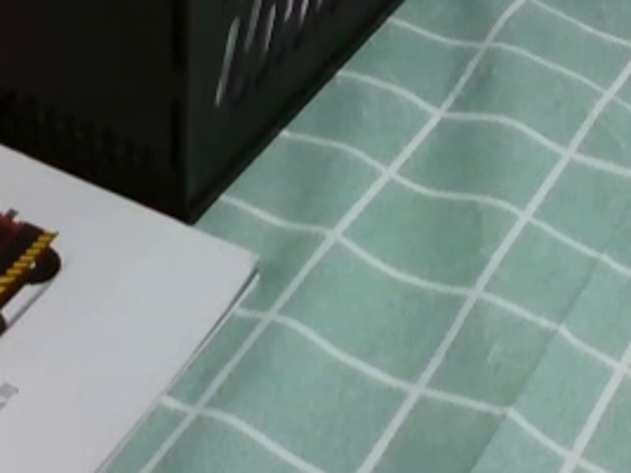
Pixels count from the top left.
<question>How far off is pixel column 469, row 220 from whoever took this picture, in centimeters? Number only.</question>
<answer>44.7</answer>
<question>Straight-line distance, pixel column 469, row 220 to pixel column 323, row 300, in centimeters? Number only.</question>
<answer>6.1</answer>
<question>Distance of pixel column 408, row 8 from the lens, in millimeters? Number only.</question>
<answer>537</answer>
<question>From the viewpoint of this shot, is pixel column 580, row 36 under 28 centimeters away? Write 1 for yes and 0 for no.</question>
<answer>0</answer>
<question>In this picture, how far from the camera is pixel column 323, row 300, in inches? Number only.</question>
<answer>16.3</answer>
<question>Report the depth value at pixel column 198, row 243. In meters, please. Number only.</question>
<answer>0.424</answer>
